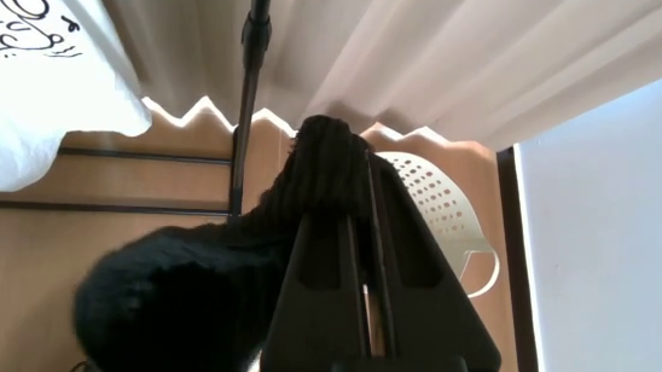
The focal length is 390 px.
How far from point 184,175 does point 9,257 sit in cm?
49.7

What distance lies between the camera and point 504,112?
3.975ft

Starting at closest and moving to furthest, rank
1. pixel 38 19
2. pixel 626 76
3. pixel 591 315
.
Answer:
pixel 38 19, pixel 626 76, pixel 591 315

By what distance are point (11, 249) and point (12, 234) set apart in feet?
0.128

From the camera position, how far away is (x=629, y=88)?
3.298 ft

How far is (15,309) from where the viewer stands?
1.001 m

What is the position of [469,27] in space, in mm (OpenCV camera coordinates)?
(275, -315, 776)

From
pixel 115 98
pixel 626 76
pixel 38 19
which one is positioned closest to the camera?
pixel 38 19

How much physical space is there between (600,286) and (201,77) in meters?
1.276

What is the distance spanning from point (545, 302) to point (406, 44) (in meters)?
0.977

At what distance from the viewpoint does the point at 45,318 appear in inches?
39.92

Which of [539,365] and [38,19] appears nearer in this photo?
[38,19]

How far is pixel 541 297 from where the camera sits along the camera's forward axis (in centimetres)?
130.4

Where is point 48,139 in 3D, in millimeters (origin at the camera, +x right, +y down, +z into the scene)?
(-585, -97, 801)

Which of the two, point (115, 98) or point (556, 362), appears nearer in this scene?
point (115, 98)

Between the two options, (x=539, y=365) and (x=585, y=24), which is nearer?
(x=585, y=24)

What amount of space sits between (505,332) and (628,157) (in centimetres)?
69.6

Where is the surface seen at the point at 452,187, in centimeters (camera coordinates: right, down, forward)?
(33.6, 0.4, 108.6)

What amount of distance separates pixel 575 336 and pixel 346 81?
1009 mm

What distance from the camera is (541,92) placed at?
1.087 m

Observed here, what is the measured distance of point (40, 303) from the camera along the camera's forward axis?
101.9cm

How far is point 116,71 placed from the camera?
0.670 metres

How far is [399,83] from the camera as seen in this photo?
3.238ft
